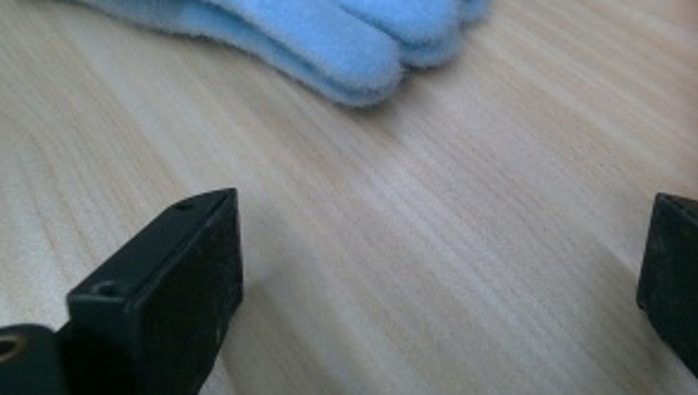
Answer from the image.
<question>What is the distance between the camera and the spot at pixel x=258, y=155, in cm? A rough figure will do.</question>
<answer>approximately 12 cm</answer>
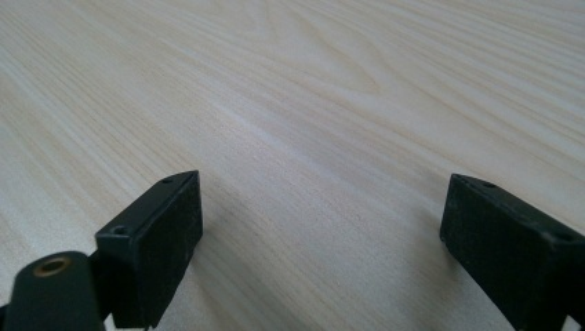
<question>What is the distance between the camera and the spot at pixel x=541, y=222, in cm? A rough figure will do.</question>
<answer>approximately 6 cm</answer>
